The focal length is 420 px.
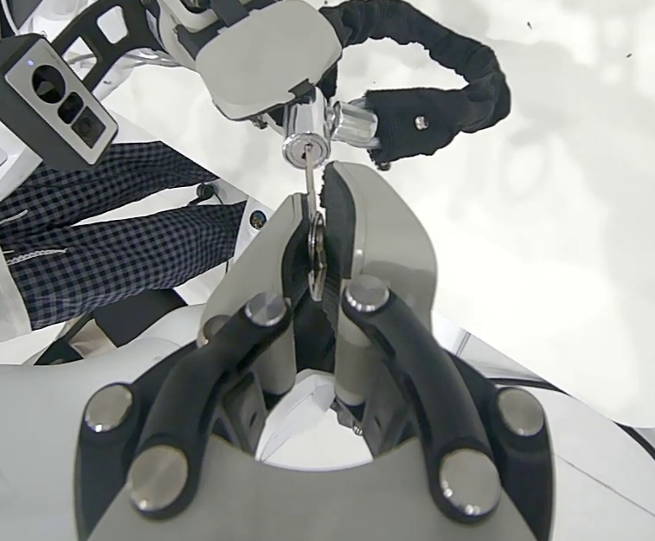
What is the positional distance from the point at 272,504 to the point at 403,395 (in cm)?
2.7

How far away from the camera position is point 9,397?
37.3cm

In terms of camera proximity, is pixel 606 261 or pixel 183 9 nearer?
pixel 183 9

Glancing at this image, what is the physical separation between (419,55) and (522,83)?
10.9 centimetres

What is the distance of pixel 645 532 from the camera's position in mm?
1292

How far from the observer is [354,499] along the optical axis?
6.3 cm

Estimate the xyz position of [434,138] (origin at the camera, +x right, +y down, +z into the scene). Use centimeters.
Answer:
(5.3, -6.6, 19.9)

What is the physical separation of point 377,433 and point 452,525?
3.3 cm

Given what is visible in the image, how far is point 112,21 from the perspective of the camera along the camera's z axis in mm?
234

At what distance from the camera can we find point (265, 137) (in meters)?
0.55

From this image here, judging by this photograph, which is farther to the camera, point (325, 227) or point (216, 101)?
point (216, 101)

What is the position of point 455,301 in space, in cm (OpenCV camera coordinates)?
(15.5, 3.6, 52.4)

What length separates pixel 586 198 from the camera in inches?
15.41

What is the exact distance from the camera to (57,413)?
0.39 m

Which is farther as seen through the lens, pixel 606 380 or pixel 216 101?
pixel 606 380

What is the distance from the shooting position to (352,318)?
8.7 cm

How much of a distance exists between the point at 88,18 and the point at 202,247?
0.89 meters

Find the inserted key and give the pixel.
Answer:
(311, 180)
